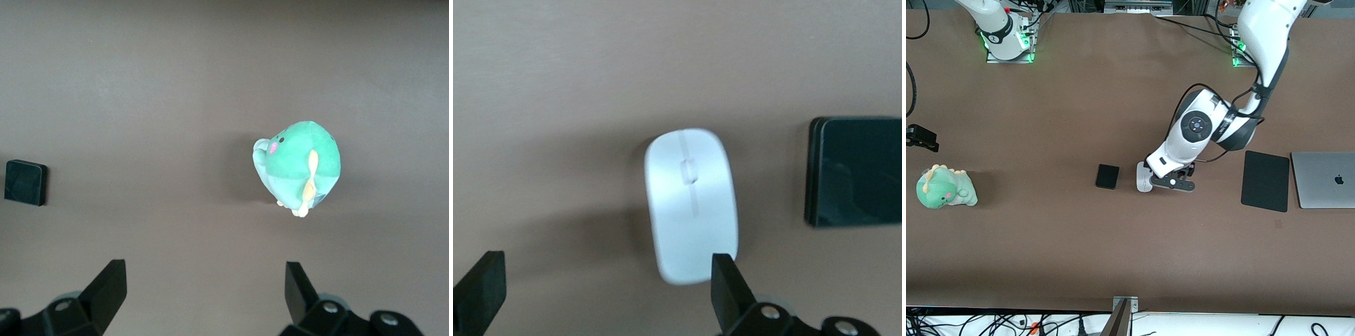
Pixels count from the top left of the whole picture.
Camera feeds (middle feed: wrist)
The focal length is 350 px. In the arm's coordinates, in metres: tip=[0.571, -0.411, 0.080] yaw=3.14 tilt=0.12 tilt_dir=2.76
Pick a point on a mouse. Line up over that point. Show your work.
Mouse: pixel (692, 206)
Where the gripper would land: (603, 201)
Gap right in the image: about 0.056 m
Gap up in the image: about 0.004 m
Image right, in the arm's axes = (cos(yaw), sin(yaw)) = (cos(3.14), sin(3.14)) = (-1.000, 0.002)
Image up, in the arm's axes = (-sin(yaw), cos(yaw)) = (-0.002, -1.000)
Move = gap right * image right + gap up * image up = 0.056 * (-1.000, 0.002) + 0.004 * (-0.002, -1.000) = (-0.056, -0.004) m
New position = tip + move = (0.571, -0.411) + (-0.056, -0.004) = (0.515, -0.415) m
Distance to move = sqrt((-0.056)^2 + (-0.004)^2) = 0.056 m
Lined up already (within 0.02 m)? 0.056 >= 0.02, so no
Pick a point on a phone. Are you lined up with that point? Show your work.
Phone: pixel (858, 172)
Where the gripper would land: (603, 201)
Gap right in the image: about 0.185 m
Gap up in the image: about 0.015 m
Image right, in the arm's axes = (cos(yaw), sin(yaw)) = (cos(3.14), sin(3.14)) = (-1.000, 0.002)
Image up, in the arm's axes = (-sin(yaw), cos(yaw)) = (-0.002, -1.000)
Move = gap right * image right + gap up * image up = 0.185 * (-1.000, 0.002) + 0.015 * (-0.002, -1.000) = (-0.185, -0.015) m
New position = tip + move = (0.571, -0.411) + (-0.185, -0.015) = (0.386, -0.426) m
Distance to move = sqrt((-0.185)^2 + (-0.015)^2) = 0.186 m
Lined up (within 0.02 m)? 0.186 >= 0.02, so no
